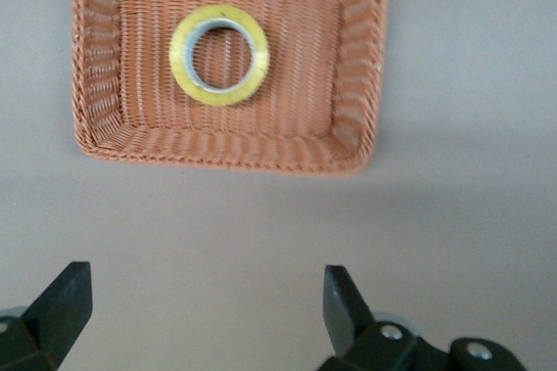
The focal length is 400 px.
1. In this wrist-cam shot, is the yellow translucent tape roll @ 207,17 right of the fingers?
nope
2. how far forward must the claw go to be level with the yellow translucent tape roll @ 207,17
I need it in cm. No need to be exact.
29
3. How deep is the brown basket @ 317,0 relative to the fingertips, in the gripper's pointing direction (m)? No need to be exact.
0.34
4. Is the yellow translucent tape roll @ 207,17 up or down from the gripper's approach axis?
up
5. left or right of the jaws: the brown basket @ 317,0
right
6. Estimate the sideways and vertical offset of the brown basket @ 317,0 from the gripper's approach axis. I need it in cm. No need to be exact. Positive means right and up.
11, 20
